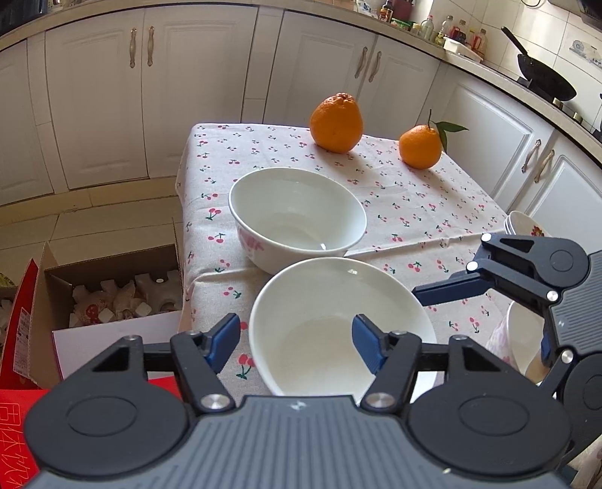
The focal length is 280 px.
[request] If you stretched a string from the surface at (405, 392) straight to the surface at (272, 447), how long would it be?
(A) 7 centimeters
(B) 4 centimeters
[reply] (B) 4 centimeters
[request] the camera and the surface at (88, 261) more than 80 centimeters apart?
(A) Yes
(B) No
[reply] (B) No
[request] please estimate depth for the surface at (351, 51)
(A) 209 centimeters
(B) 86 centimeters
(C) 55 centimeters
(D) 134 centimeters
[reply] (B) 86 centimeters
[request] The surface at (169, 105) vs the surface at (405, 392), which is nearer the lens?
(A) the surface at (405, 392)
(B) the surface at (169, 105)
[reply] (A) the surface at (405, 392)
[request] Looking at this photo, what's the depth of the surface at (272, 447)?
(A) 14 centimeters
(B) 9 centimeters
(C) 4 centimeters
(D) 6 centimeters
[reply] (C) 4 centimeters
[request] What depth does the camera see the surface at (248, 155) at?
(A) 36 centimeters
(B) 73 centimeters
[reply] (A) 36 centimeters
